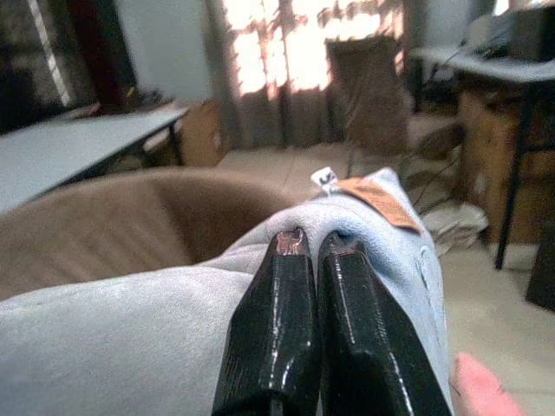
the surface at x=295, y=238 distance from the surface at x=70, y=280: 0.58 m.
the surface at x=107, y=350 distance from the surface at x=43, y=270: 0.52 m.
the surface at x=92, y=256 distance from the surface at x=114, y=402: 0.57 m.
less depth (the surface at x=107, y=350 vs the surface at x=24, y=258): The surface at x=107, y=350.
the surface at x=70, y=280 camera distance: 0.55 m.
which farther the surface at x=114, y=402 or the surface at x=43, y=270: The surface at x=43, y=270.
